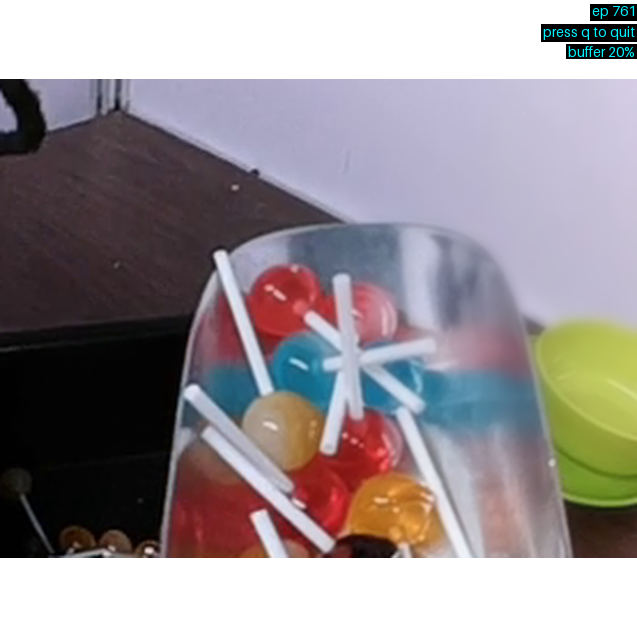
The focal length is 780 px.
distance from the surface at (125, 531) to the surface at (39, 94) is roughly 61.3 centimetres
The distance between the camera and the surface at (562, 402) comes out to 41.3 centimetres.
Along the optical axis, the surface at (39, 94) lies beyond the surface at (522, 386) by 64.9 centimetres.
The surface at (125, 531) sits 29.9 centimetres from the camera.
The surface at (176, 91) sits 76.8 centimetres from the camera.
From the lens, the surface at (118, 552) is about 28.6 centimetres away.
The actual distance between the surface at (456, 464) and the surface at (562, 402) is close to 31.5 centimetres.
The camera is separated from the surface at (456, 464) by 11.9 centimetres.
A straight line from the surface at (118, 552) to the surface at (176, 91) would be 58.3 centimetres long.
